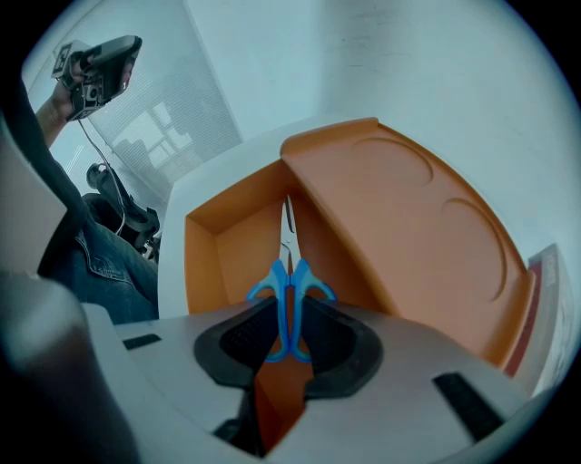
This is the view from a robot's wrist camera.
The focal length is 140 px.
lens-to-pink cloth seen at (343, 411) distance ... no pink cloth in view
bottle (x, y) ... no bottle in view
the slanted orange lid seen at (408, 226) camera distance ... 80mm
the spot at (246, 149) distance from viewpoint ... 321mm
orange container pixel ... (221, 248)
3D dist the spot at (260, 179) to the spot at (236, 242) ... 83mm
